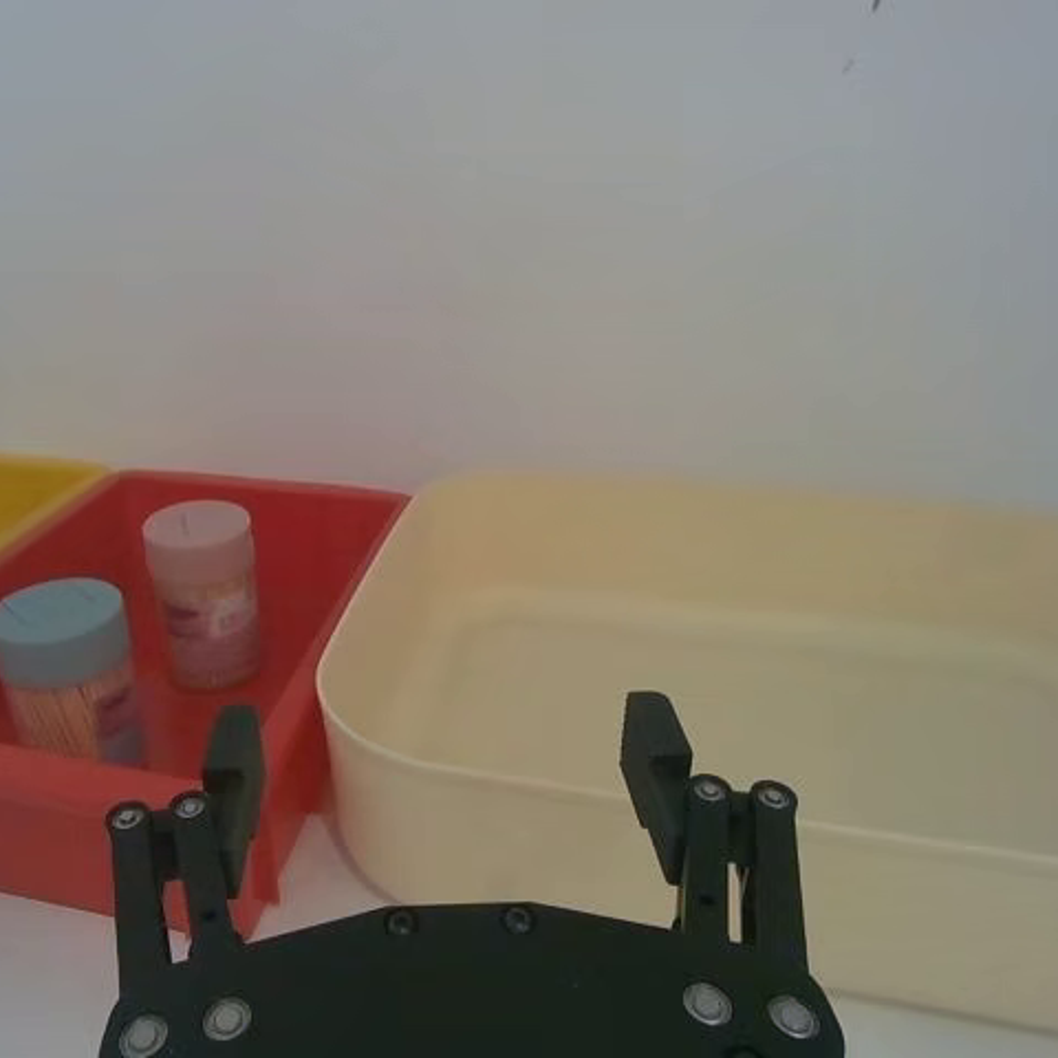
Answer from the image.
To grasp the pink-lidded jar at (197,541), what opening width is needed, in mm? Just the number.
44
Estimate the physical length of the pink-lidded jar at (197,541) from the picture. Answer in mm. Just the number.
89
